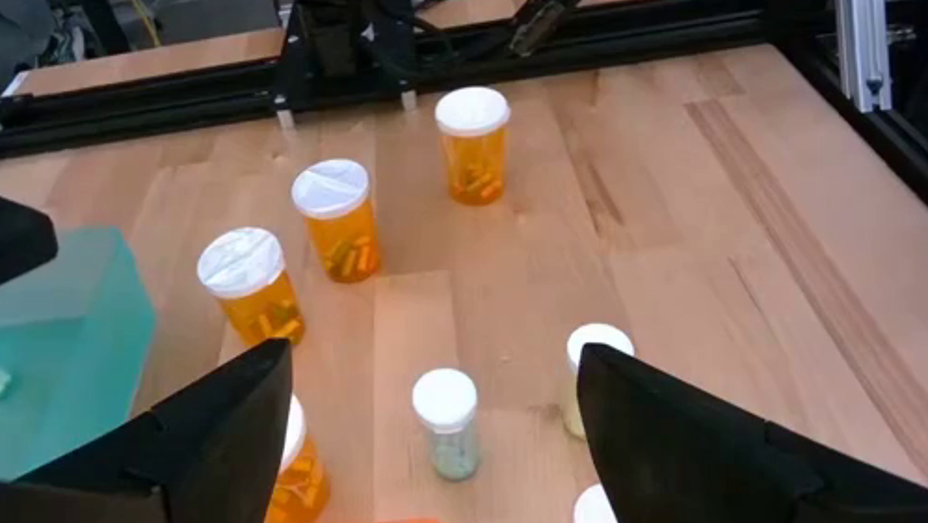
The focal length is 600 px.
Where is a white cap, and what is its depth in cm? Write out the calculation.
Pixel: (475, 107)
Edge pixels: (436, 112), (508, 112)
Size in the image = 508 − 436 = 72 px
Actual size ≈ 4.5 cm
Depth = focal length × actual size ÷ size in the image = 600 × 4.5 ÷ 72 = 37.5 cm
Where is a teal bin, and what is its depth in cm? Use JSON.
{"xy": [62, 330], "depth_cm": 40.1}
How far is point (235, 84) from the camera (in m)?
0.56
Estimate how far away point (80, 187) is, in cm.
50.6
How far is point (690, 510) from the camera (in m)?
0.07
